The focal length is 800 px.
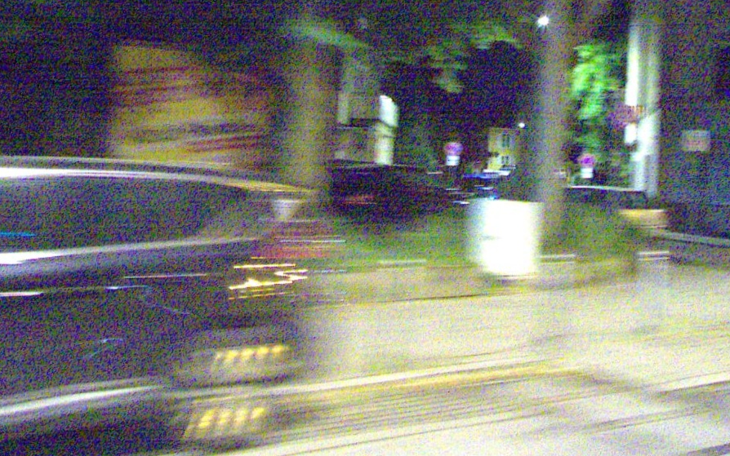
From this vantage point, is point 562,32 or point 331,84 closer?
point 562,32

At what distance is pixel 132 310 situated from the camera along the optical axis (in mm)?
4300

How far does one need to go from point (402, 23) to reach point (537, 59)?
10925 millimetres

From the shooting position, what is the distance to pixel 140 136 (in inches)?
692

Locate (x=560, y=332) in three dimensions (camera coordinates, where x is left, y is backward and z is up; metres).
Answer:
(-2.05, -8.92, -1.06)

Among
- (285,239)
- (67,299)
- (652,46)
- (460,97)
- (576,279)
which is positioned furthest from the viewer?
(460,97)

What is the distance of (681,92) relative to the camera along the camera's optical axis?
27.6 meters

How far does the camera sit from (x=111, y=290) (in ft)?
14.2

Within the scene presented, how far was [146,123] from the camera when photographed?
57.7 feet

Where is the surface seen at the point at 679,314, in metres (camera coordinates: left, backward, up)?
(-3.79, -10.38, -1.00)

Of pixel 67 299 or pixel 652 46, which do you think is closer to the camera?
pixel 67 299

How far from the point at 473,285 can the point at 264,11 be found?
494 centimetres

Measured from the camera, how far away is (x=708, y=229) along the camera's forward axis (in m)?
26.9

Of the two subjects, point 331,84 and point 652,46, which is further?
point 331,84

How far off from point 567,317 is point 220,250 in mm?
6181

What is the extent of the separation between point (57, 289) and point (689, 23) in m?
27.1

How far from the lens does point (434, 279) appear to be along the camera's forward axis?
36.2 ft

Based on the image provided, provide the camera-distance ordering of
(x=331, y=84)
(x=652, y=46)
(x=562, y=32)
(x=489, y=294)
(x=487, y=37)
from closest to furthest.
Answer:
(x=489, y=294), (x=562, y=32), (x=487, y=37), (x=652, y=46), (x=331, y=84)

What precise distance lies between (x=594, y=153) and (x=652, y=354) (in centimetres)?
3098

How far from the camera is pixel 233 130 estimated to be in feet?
59.3

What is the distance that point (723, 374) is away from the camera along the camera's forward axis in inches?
298

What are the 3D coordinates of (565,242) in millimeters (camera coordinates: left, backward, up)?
(-3087, -13074, -208)

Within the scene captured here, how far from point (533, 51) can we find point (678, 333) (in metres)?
7.55
